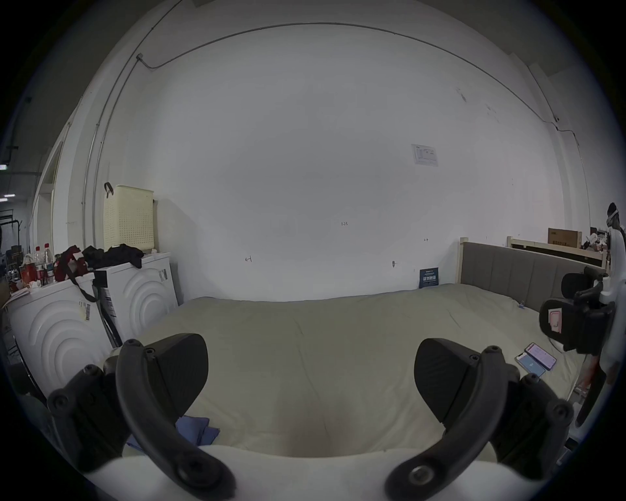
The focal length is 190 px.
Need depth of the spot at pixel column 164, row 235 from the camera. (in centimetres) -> 115.9 centimetres
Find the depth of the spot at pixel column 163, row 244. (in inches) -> 45.9 inches
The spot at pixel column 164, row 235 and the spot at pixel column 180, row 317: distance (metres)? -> 0.760 metres
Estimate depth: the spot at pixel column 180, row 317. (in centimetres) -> 80.1 centimetres
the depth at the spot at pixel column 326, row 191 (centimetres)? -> 113.8 centimetres
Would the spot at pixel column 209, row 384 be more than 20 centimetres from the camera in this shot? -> yes
